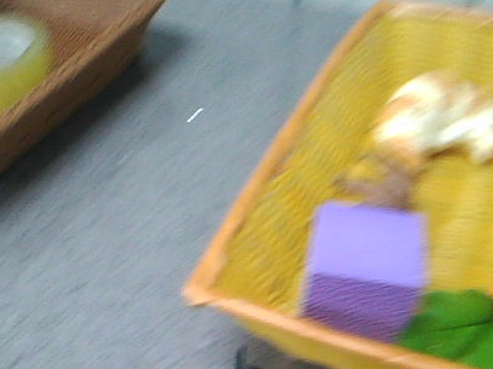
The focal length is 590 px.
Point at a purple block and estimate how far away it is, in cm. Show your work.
Position in the image: (365, 283)
Endpoints: (307, 264), (425, 280)
Size in the image = sqrt((425 - 307)^2 + (280 - 264)^2) = 119 px
Physical size ≈ 6.2 cm
Depth = focal length * physical size / size in the image = 590 * 6.2 / 119 = 30.7 cm
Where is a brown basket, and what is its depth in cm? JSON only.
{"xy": [96, 19], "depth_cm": 65.9}
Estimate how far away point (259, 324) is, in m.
0.31
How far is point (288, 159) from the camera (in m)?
0.43
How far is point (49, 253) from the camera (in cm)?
44.6
